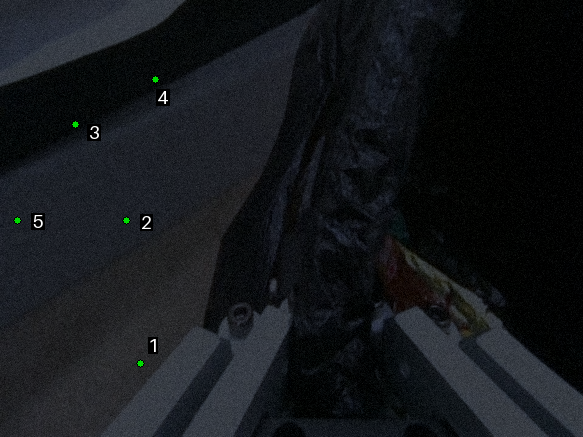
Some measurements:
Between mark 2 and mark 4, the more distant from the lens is mark 2.
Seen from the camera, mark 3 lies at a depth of 28.8 cm.
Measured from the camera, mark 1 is 39.2 cm away.
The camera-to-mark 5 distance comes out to 30.3 cm.
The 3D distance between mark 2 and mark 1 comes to 14.4 cm.
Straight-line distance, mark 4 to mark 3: 8.6 cm.
